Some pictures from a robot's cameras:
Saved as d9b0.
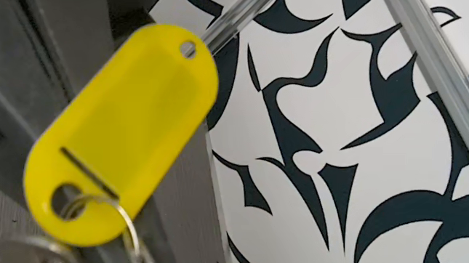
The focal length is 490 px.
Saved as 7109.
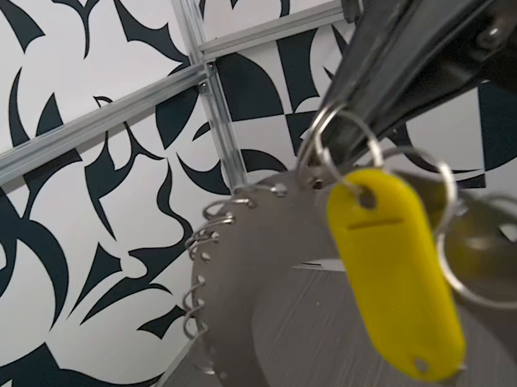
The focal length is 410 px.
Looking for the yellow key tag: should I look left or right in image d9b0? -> left
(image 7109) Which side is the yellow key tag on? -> right
